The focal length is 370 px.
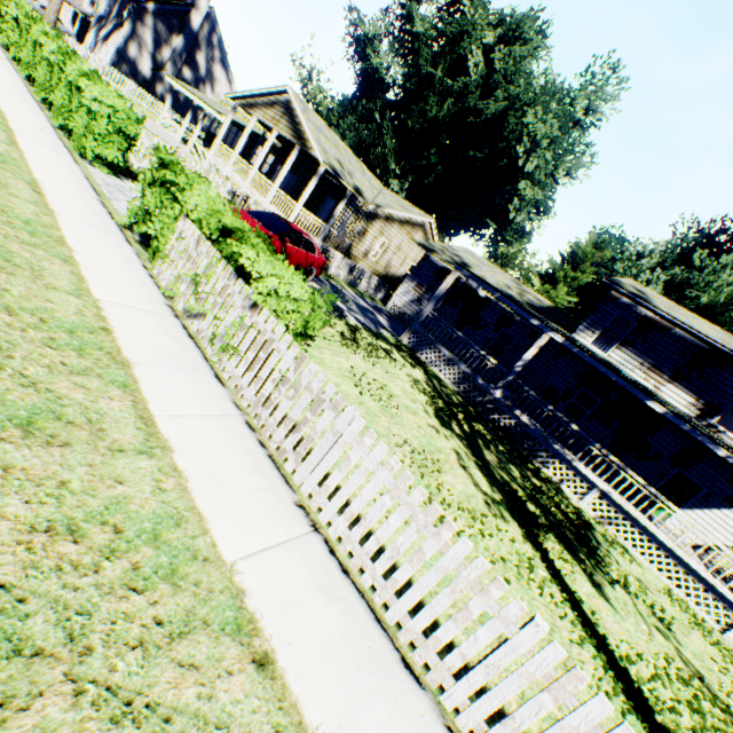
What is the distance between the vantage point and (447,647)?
3875 millimetres

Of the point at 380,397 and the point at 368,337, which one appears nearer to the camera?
the point at 380,397

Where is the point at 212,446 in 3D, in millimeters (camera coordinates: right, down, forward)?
(-1689, 873, 4020)

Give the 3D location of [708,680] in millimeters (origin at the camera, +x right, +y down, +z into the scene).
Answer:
(7127, 6554, 7641)

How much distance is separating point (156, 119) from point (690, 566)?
44717 mm

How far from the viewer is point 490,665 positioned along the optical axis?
10.0ft

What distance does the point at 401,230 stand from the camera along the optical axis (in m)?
25.9

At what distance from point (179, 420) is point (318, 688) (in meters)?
2.79

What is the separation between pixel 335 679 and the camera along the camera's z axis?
2816 mm

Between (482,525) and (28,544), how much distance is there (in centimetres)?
657

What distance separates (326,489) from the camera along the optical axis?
4.12 m

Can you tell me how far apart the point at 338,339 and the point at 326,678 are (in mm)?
8944

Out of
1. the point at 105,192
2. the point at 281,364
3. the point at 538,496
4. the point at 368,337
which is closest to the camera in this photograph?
the point at 281,364

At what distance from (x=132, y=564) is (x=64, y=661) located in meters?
0.63

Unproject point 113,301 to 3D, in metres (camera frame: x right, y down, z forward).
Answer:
(-3.50, -0.90, 5.08)

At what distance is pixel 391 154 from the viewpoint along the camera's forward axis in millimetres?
50812

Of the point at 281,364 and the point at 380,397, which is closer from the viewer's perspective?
the point at 281,364

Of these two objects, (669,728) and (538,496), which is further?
(538,496)

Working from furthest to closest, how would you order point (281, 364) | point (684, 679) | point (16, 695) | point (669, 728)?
point (684, 679) → point (669, 728) → point (281, 364) → point (16, 695)

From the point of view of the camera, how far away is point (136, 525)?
2.82 m

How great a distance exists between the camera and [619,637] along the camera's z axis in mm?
6680

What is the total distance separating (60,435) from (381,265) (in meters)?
25.5

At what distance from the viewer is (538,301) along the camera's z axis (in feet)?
75.3
